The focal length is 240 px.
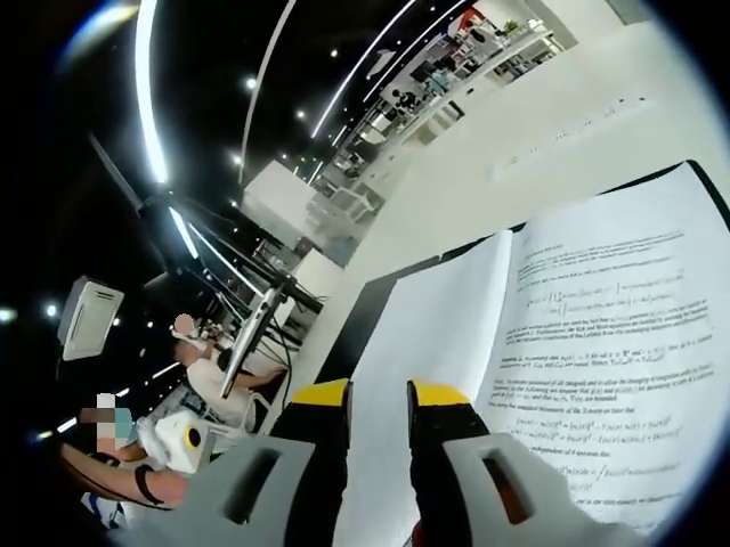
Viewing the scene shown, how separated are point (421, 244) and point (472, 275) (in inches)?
6.05

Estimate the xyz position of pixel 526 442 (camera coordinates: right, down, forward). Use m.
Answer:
(0.074, 0.080, 0.079)

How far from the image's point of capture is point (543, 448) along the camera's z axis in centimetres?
6.9

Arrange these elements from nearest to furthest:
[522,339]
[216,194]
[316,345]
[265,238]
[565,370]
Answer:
[565,370] < [522,339] < [316,345] < [216,194] < [265,238]

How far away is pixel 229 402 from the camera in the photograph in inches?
48.69

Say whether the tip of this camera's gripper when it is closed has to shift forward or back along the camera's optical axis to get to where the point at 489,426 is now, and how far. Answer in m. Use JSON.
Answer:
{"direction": "back", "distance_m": 0.023}

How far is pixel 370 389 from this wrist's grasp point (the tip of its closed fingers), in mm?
114

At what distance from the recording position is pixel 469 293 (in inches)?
7.57

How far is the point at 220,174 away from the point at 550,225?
4.454 metres

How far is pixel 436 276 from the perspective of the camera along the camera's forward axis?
261mm

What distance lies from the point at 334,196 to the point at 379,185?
868mm

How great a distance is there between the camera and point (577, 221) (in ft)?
0.404

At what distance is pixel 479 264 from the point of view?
20.2cm

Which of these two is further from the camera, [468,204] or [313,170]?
[313,170]

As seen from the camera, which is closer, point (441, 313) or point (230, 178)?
point (441, 313)

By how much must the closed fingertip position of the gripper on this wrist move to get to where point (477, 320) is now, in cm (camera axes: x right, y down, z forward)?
(7.2, -3.1, 4.0)

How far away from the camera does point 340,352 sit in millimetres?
345

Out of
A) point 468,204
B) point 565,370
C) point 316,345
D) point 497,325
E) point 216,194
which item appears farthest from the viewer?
point 216,194

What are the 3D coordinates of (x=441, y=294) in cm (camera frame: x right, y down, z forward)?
(6.6, 1.5, 22.9)

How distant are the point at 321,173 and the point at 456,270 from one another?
199.50 inches

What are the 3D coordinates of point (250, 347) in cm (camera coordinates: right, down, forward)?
(-26.2, 14.5, 45.0)

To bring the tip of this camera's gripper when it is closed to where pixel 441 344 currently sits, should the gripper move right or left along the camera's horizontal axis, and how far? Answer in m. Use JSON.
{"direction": "right", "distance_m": 0.051}

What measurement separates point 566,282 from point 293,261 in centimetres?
490.9

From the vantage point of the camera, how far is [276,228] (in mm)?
4336

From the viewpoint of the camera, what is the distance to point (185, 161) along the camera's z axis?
230.8 cm

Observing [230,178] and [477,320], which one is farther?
[230,178]

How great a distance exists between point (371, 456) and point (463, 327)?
0.130m
